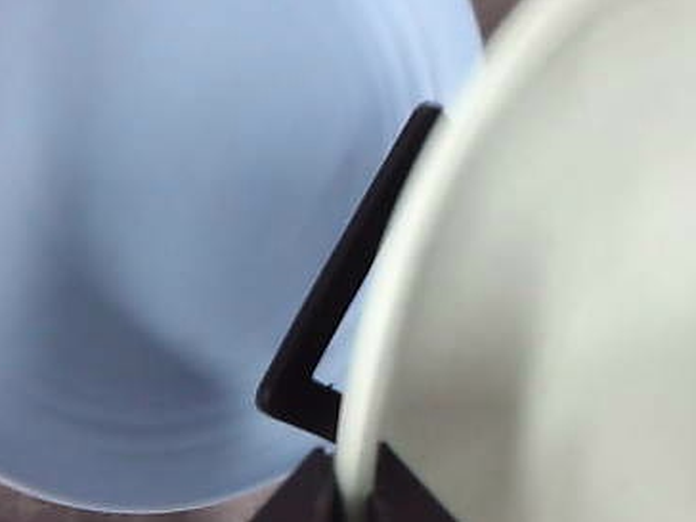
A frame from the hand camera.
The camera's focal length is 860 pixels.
What's the distance from my viewpoint to pixel [295, 358]? [m]
Answer: 0.251 metres
Which is farther away in this picture, pixel [582, 27] or pixel [605, 477]?
Answer: pixel [605, 477]
Guess how far pixel [601, 100] is from the lens. [m]
Answer: 0.133 metres
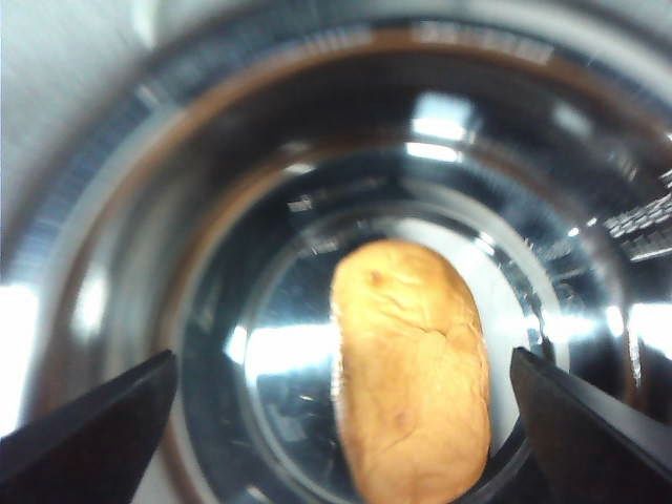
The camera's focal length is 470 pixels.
What's the distance from my viewpoint to pixel [48, 68]? [m]
Answer: 0.262 metres
Which is farther away in this picture, pixel [404, 453] or pixel [272, 258]?
Answer: pixel [272, 258]
Guess how far pixel [618, 350] is from the lens. [m]
Answer: 0.175 metres
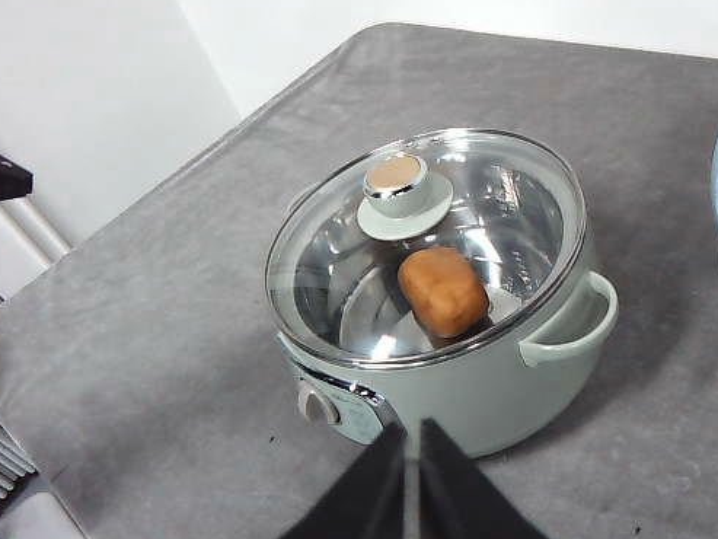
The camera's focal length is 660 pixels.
What's the distance from my viewpoint to pixel [99, 404]? [m]
Answer: 0.677 metres
Which is farther away in this picture, pixel [331, 468] or pixel [423, 29]?
Answer: pixel [423, 29]
Guess how far pixel [612, 404] is from the lens. [m]
Answer: 0.478 metres
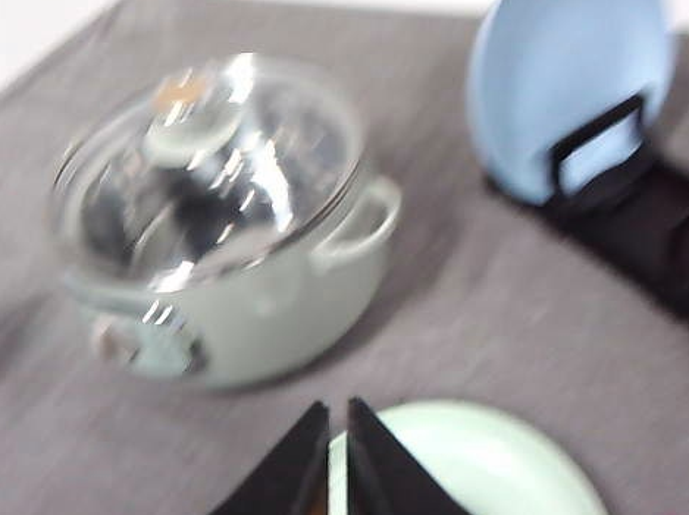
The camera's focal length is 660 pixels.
What's the distance from my viewpoint to pixel [614, 59]? [m]
Answer: 0.569 metres
Which is farther away in this picture, pixel [85, 31] or pixel [608, 191]?
Answer: pixel [85, 31]
Guess how far pixel [456, 342] is from the lens. [m]
Answer: 0.509 metres
